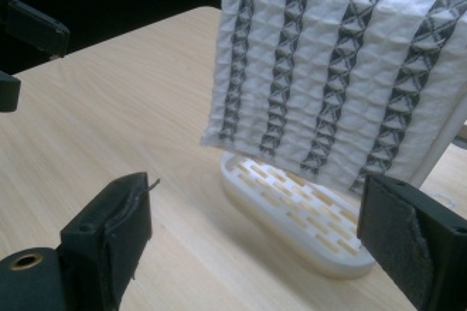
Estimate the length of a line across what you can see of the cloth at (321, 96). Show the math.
Physical size ~ 14.4 cm
Opposite edges: (212, 96), (462, 96)
Size in pixels = 462 - 212 = 250 px
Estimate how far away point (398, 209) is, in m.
0.080
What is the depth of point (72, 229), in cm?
6.6
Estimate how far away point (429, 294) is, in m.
0.070
